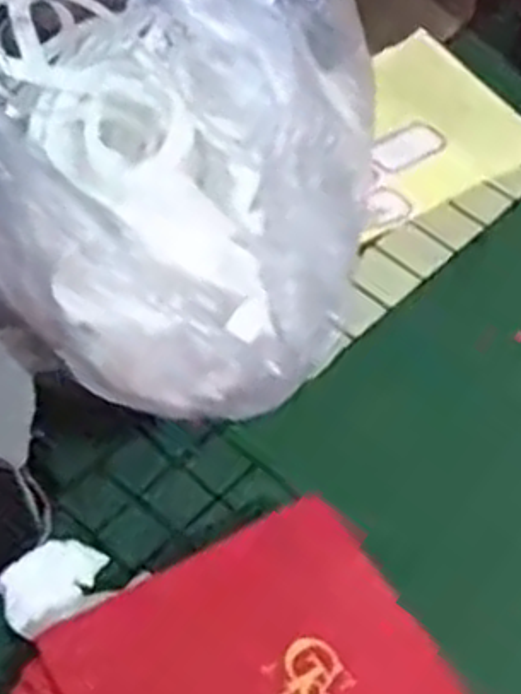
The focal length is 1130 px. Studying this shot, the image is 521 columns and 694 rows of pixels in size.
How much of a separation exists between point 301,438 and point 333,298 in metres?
0.101

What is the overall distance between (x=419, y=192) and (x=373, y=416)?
167 mm

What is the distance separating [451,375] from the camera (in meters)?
0.606

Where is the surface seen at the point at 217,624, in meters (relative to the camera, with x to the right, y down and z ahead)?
(-0.018, 0.114, 0.469)

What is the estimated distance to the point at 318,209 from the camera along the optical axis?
0.508 metres

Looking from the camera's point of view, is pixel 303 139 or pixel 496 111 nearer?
pixel 303 139

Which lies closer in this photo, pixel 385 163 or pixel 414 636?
pixel 414 636

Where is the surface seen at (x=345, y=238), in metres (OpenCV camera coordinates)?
(0.039, -0.049, 0.513)

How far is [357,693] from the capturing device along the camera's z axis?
0.458m

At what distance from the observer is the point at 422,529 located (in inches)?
22.60

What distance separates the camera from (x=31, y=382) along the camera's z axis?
1.624 ft

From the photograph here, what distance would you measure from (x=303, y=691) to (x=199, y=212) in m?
0.198

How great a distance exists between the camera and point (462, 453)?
59.1 cm

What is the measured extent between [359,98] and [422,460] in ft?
0.613

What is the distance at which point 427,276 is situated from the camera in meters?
0.649

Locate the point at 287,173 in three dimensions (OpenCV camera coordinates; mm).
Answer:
(12, -77, 504)

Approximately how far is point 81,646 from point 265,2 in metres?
0.285

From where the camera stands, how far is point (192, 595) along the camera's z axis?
1.560 ft

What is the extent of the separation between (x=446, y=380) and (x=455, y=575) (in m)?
0.103

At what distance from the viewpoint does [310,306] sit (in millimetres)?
494
